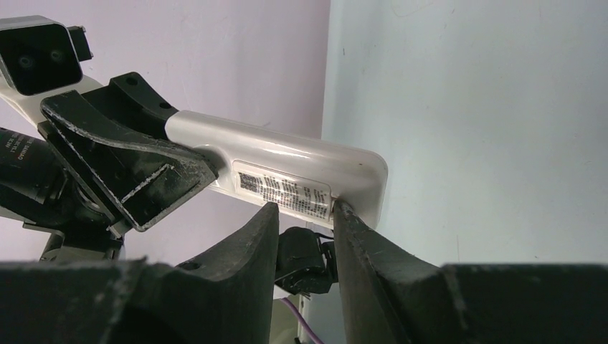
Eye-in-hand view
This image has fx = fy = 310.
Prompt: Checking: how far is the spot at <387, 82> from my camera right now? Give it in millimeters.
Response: 420 mm

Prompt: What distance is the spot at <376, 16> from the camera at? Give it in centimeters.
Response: 44 cm

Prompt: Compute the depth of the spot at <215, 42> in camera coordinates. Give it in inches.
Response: 24 in

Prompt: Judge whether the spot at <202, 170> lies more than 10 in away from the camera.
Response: No

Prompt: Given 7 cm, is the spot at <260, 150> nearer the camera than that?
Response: No

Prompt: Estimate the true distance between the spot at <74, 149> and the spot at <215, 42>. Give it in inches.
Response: 20 in

